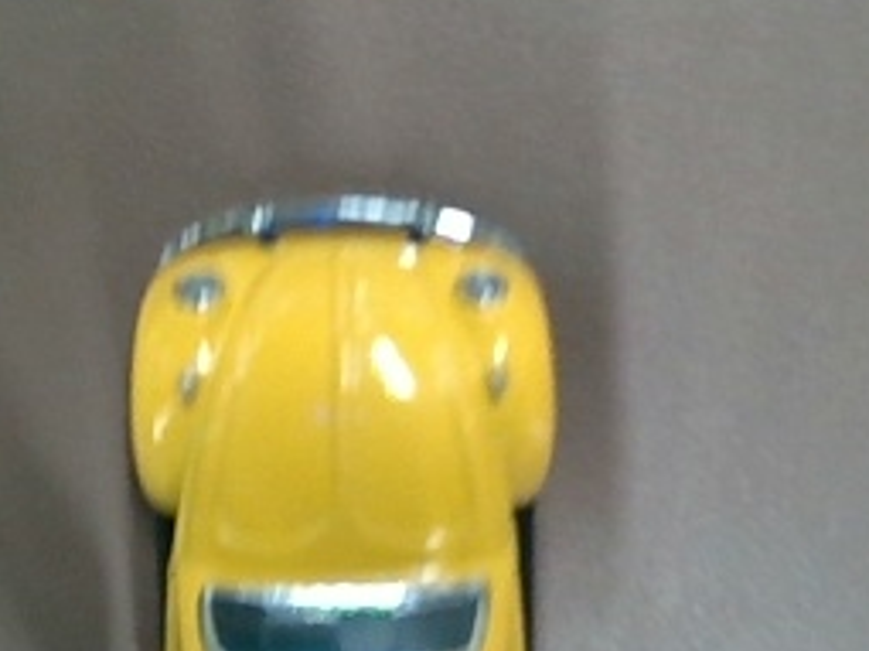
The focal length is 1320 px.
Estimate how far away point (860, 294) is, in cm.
15.9
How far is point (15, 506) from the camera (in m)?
0.158
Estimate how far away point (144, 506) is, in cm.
15.8
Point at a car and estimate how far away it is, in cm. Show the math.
Location: (342, 618)
Edges: (165, 644), (526, 644)
Span in the image = 526 − 165 = 361 px
Real span ≈ 3.9 cm
Depth = focal length × real span / span in the image = 1320 × 3.9 / 361 = 14.3 cm
